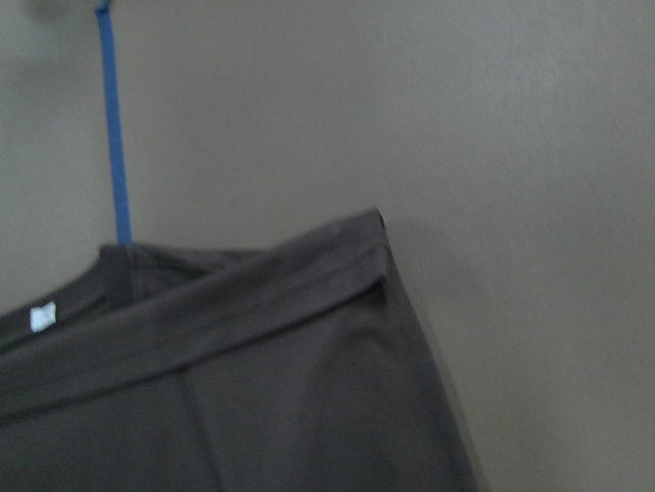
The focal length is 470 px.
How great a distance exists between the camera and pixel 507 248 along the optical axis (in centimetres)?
22.7

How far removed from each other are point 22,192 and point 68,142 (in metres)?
0.05

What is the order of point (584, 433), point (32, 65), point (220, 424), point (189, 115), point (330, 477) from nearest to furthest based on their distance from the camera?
point (584, 433)
point (330, 477)
point (220, 424)
point (189, 115)
point (32, 65)

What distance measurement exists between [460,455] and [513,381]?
0.04m

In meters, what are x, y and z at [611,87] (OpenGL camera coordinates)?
(0.134, 0.074, -0.224)

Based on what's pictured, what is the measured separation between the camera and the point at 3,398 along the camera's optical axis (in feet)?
0.95

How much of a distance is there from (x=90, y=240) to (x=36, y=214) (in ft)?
0.16

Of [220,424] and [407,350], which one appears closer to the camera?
[407,350]

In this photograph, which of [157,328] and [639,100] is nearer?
[639,100]

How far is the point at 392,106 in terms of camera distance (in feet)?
0.83

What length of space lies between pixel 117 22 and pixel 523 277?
0.30 metres

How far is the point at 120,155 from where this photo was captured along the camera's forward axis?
0.30 meters

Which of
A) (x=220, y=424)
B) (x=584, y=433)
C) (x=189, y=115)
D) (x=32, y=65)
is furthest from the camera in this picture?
(x=32, y=65)

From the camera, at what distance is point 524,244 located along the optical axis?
8.86 inches

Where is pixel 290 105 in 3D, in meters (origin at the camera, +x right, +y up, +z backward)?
(-0.022, 0.079, -0.268)

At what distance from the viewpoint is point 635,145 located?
0.22 m

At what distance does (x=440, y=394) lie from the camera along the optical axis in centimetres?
22.3

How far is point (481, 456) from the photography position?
217 mm

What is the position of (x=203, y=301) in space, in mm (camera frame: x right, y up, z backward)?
(-70, -32, -264)

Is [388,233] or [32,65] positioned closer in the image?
[388,233]

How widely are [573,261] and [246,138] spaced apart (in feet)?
0.60

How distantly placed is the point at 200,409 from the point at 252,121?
16.3cm

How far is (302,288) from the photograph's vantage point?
24.9 cm
